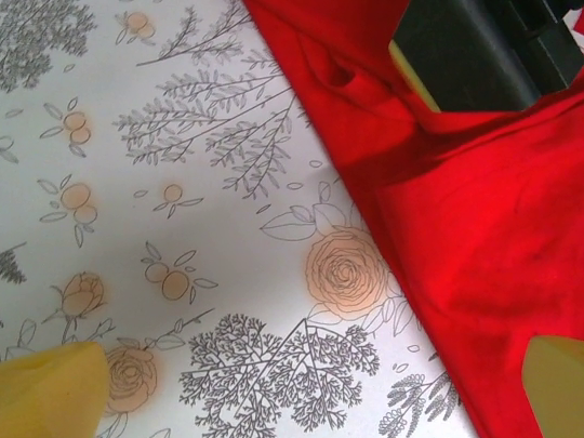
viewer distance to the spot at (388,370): 190 millimetres
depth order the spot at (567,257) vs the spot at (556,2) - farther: the spot at (567,257)
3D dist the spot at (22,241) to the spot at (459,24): 196 millimetres
